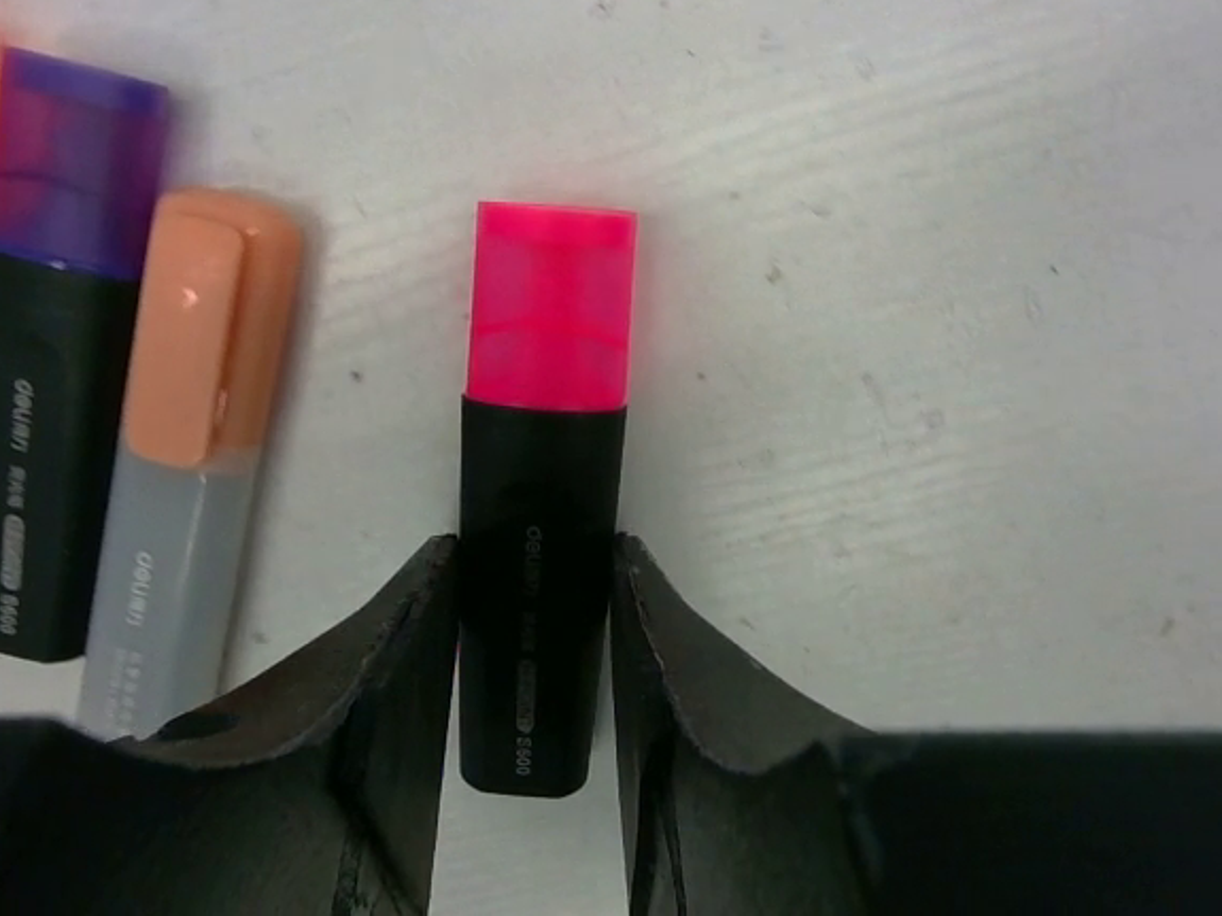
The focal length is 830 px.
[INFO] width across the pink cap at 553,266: 2.6 centimetres
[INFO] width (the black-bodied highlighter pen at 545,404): 2.6 centimetres
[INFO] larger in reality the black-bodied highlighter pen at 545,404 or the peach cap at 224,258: the black-bodied highlighter pen
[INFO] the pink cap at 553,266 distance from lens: 12.9 centimetres
